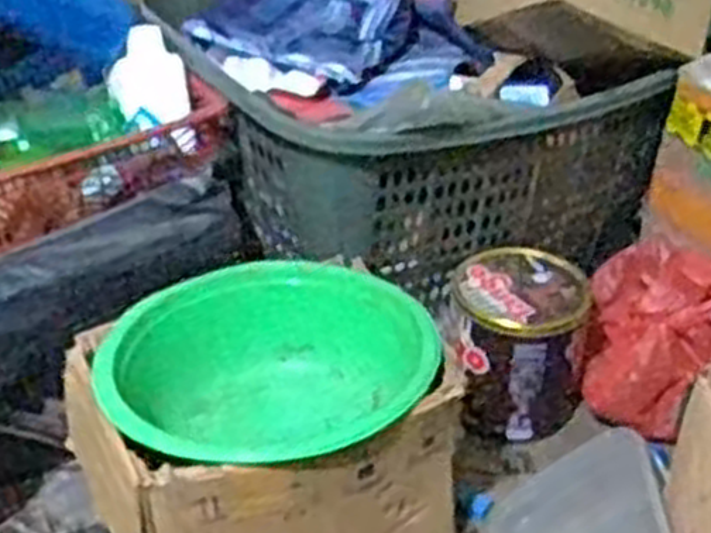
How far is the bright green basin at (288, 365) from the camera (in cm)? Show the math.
Opposite edges: (91, 363), (443, 363)
True span ≈ 30.9 cm
Apparent span = 443 - 91 = 352 px
Focal length ≈ 1090 px
Distance from the camera = focal length * true span / apparent span = 1090 * 30.9 / 352 = 95.7 cm
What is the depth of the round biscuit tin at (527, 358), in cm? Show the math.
Opposite edges: (519, 247), (519, 444)
True span ≈ 21.5 cm
Apparent span = 444 - 247 = 197 px
Distance from the camera = focal length * true span / apparent span = 1090 * 21.5 / 197 = 119.0 cm
